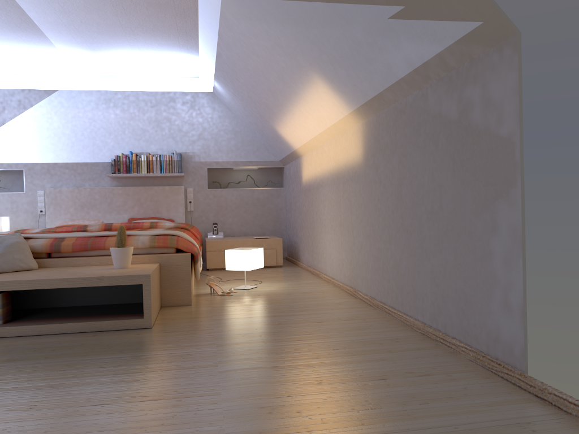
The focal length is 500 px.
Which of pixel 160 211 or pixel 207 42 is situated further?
pixel 160 211

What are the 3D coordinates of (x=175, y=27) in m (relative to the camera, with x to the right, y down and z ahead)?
(-1.07, -1.77, 4.69)

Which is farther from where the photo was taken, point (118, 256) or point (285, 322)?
point (118, 256)

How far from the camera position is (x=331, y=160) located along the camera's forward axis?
4267 millimetres

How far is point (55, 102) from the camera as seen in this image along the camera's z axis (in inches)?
243

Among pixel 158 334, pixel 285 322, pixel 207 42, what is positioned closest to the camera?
pixel 158 334

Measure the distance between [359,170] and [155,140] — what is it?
3661 mm

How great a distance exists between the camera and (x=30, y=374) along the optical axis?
2.05 metres

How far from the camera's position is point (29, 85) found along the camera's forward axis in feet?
20.0

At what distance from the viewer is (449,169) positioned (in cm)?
225

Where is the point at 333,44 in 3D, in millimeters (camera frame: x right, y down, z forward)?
(252, -989, 2881)

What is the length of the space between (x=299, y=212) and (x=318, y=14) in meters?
3.15

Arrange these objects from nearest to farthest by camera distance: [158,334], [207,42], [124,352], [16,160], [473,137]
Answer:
[473,137], [124,352], [158,334], [207,42], [16,160]

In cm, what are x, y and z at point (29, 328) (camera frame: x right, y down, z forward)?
(-140, 60, 271)

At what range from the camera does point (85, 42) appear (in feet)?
16.4

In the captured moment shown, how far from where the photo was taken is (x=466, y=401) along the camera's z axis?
164cm

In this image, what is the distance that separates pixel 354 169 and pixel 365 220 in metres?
0.43

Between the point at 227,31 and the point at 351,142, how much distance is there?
1.45 m

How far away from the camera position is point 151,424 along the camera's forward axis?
153cm

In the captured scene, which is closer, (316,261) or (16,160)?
(316,261)

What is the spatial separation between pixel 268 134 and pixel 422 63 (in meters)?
3.70

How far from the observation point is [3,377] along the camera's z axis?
6.61 feet

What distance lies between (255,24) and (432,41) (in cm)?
174
